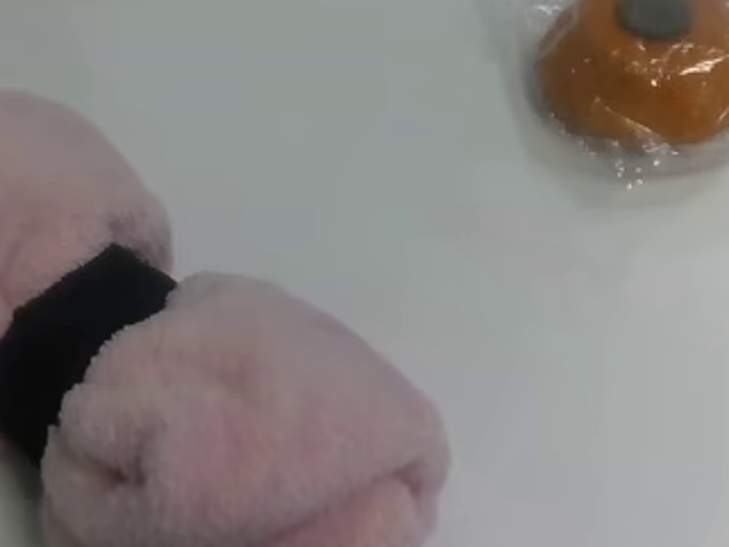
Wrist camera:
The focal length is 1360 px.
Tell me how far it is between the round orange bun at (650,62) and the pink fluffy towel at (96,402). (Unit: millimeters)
206
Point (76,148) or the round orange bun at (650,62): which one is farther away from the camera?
round orange bun at (650,62)
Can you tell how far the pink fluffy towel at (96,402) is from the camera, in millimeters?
311
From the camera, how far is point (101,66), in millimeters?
463
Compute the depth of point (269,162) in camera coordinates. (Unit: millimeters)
442
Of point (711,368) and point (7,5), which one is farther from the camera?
point (7,5)
